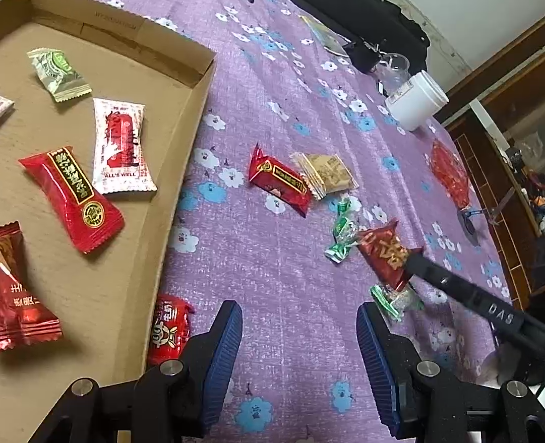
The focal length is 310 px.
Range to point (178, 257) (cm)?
Maybe 17.4 centimetres.
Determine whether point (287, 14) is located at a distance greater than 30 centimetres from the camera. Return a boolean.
true
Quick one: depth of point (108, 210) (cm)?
14.9 centimetres.
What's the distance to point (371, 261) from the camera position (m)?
Estimated at 0.274 metres.
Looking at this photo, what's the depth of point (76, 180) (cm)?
The camera is 13.5 centimetres from point (76, 180).
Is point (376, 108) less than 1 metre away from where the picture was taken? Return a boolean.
true
